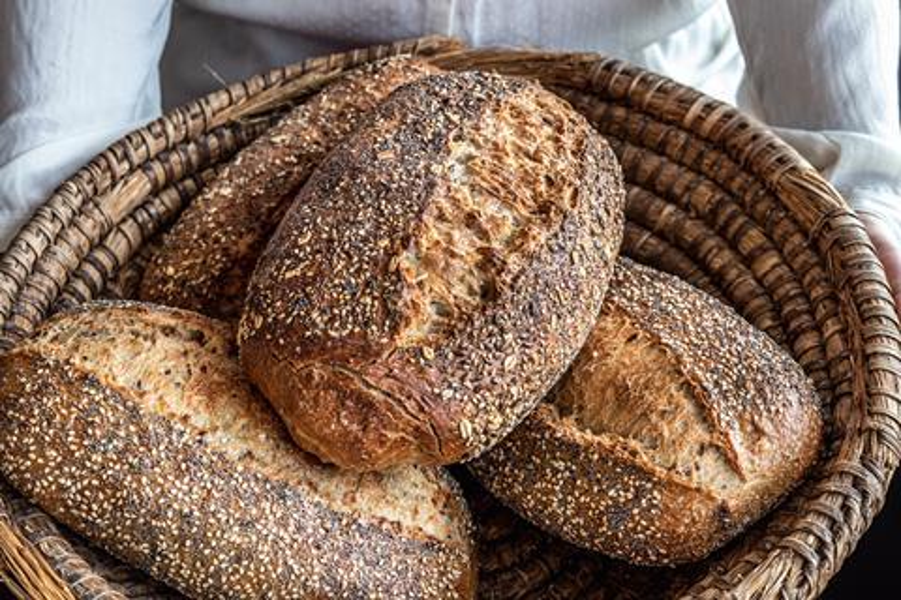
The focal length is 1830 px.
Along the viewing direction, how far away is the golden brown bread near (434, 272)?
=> Around 1.01 m
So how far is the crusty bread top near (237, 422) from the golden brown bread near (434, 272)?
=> Around 0.14 m
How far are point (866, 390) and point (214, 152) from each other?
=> Around 0.46 m
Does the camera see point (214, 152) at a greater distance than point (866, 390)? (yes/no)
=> Yes
